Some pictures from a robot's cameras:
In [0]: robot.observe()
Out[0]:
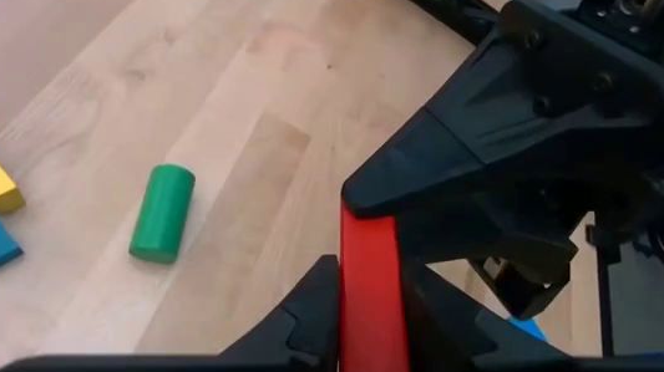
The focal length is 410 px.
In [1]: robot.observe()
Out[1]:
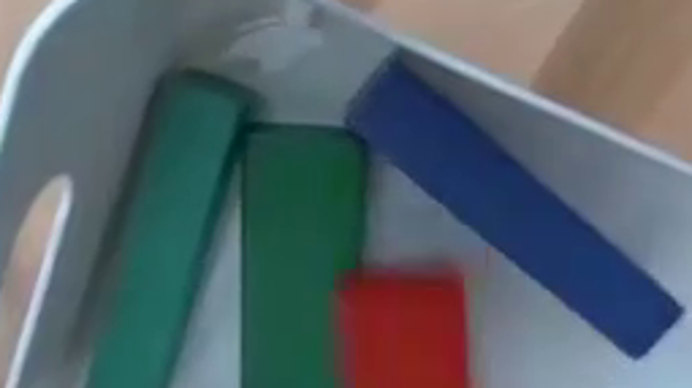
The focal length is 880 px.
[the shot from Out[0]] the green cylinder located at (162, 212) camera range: 26.0 centimeters
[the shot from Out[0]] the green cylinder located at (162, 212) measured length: 6.6 centimeters
